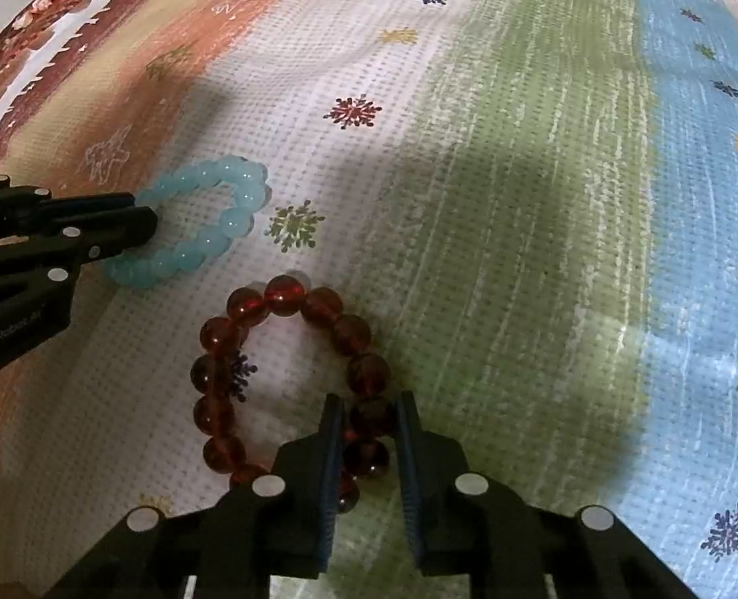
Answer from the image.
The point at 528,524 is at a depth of 6.4 centimeters.
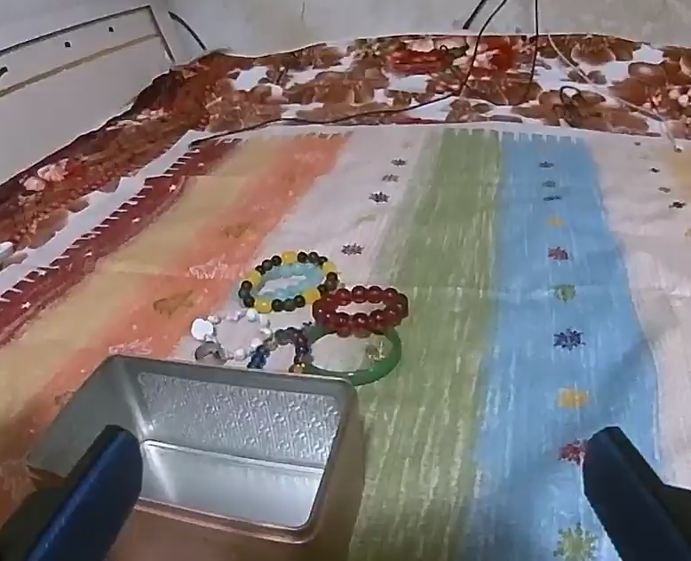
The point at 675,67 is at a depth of 83.2 centimeters.
